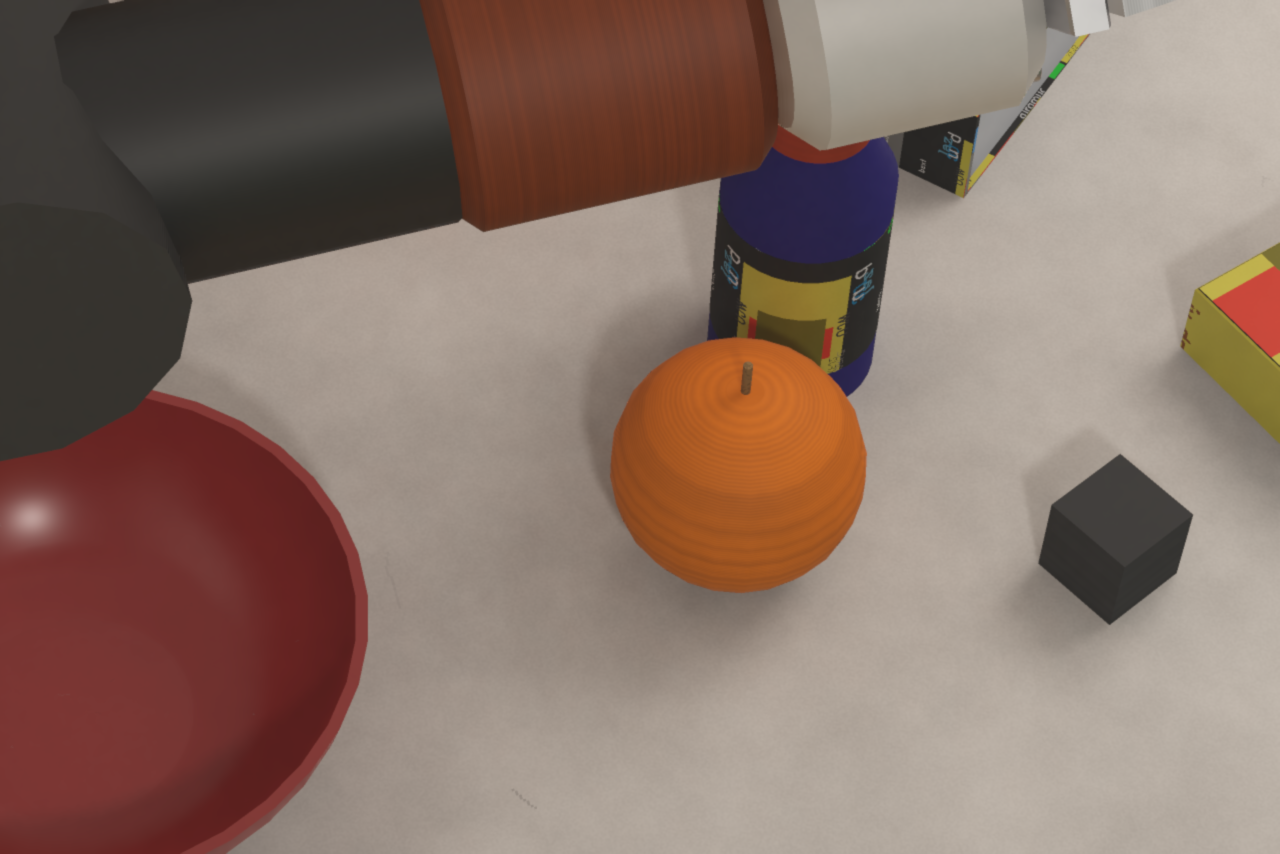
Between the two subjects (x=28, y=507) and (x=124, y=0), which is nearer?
(x=124, y=0)

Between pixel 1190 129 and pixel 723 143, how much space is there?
509 mm

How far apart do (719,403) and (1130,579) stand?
118mm

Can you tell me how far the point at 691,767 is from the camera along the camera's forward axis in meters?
0.824

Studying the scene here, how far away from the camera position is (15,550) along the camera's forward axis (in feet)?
2.768

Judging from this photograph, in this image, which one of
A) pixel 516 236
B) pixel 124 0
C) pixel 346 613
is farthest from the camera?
pixel 516 236

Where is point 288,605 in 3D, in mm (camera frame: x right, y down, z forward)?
(-88, 45, 827)

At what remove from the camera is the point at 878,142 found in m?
0.842

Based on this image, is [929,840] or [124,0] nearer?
[124,0]

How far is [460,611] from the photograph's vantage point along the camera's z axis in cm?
85.0

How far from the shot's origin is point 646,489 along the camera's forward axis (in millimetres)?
823

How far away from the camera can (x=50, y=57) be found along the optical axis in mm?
467

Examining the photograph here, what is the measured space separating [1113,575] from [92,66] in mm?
433

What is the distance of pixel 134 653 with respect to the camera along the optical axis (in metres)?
0.834

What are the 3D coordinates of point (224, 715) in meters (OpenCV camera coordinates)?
(-0.104, 0.072, 0.823)

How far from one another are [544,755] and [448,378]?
0.124 metres

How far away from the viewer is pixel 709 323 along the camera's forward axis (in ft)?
2.950

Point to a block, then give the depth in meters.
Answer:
[1114,538], 0.840 meters
